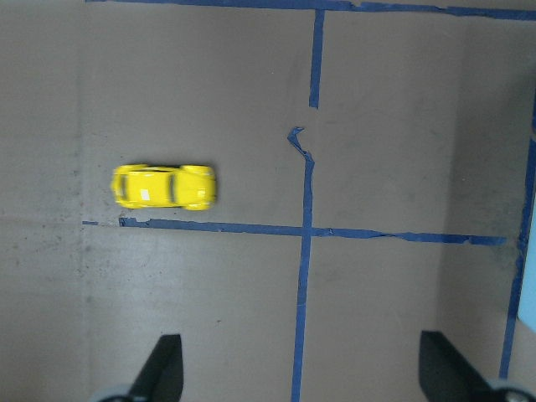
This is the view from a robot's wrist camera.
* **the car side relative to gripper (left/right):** Left
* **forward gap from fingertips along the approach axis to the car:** 25.4 cm
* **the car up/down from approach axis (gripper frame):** Up 5.1 cm
